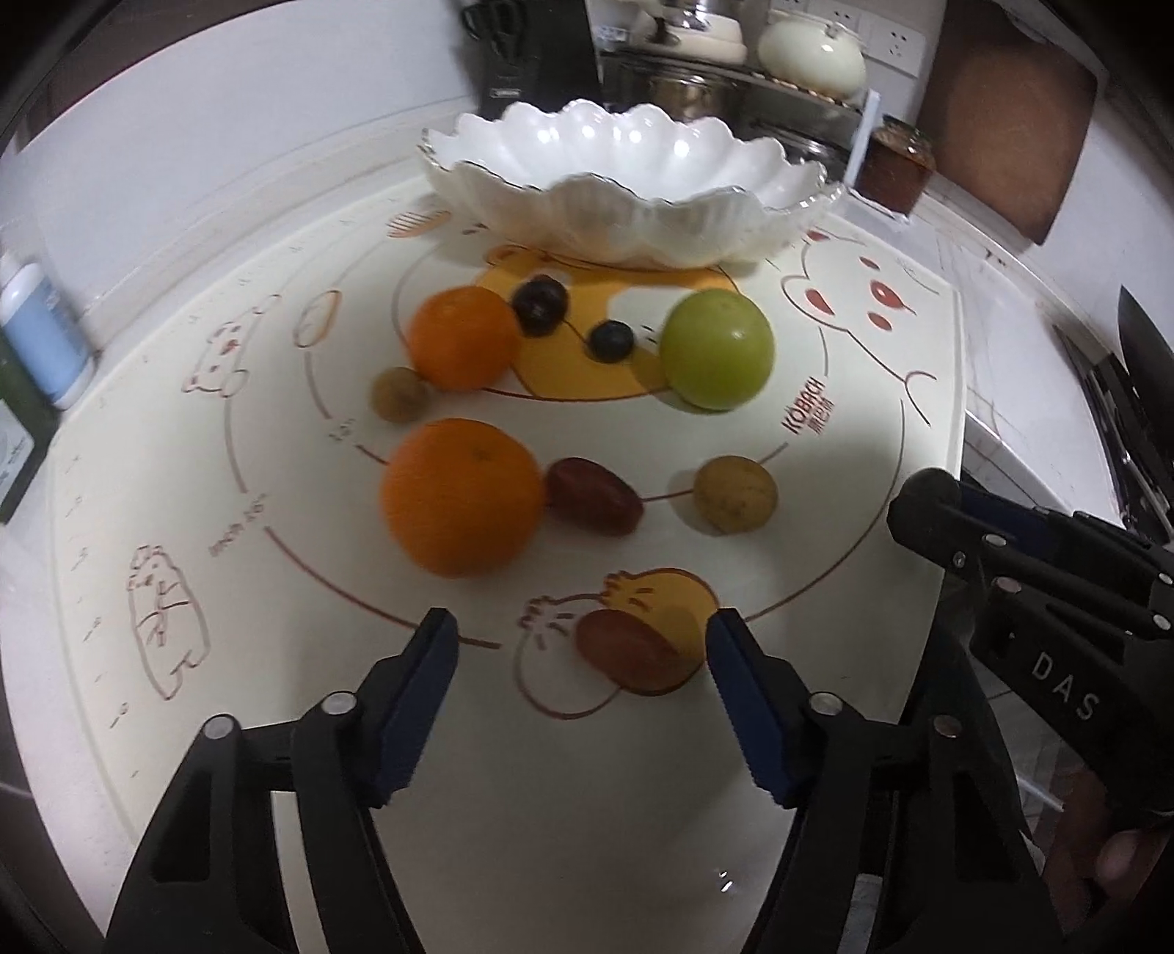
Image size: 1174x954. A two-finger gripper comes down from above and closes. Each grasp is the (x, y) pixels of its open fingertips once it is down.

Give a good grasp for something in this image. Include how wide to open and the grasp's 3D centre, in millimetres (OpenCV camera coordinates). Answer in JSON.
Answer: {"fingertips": [[620, 340], [801, 404]], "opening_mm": 81, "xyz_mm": [54, -53, 175]}

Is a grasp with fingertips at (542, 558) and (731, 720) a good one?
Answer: No

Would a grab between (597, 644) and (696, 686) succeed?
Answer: No

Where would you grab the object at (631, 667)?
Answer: [[583, 705], [660, 601]]

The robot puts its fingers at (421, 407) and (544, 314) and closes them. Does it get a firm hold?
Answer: No

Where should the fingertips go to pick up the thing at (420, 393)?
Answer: [[401, 329], [522, 420]]

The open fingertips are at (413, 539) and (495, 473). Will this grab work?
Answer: No

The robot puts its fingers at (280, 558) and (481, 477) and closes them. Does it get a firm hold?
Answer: No

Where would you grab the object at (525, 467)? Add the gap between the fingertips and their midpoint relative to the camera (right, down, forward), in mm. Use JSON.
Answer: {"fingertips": [[371, 558], [574, 491]], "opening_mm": 68, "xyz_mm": [-34, 8, 137]}

